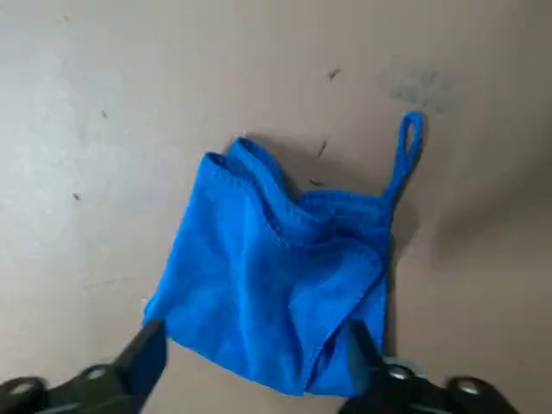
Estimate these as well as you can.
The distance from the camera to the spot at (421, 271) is 8 inches.
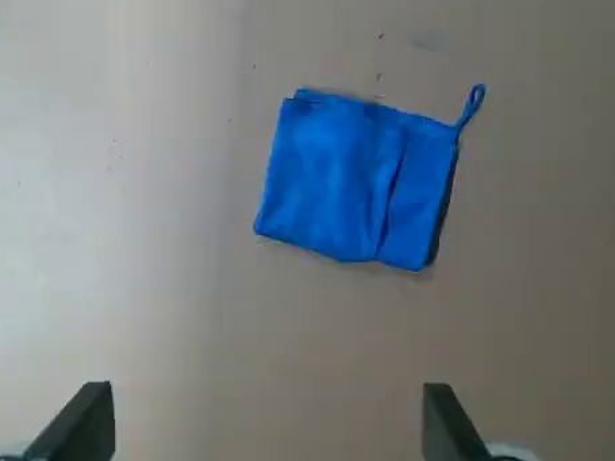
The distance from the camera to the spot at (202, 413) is 22 inches.
